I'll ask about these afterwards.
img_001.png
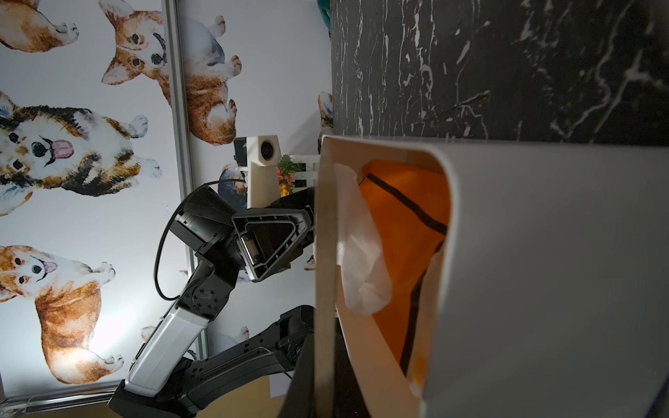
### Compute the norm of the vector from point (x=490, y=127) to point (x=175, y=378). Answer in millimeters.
552 millimeters

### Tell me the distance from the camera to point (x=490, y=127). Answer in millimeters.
152 millimeters

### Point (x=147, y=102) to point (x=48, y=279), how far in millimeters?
535 millimeters

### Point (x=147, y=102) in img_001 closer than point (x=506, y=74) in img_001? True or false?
False

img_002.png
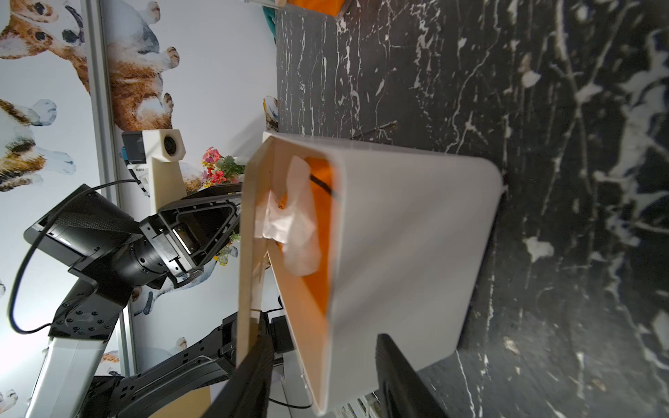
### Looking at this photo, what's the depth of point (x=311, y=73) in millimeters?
384 millimeters

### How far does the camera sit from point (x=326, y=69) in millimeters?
327 millimeters

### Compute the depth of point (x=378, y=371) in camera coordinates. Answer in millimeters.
95 millimeters

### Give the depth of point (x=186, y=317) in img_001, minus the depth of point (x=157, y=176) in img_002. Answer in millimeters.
99 millimeters

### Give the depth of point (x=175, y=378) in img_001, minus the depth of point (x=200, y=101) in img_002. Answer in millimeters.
-232 millimeters

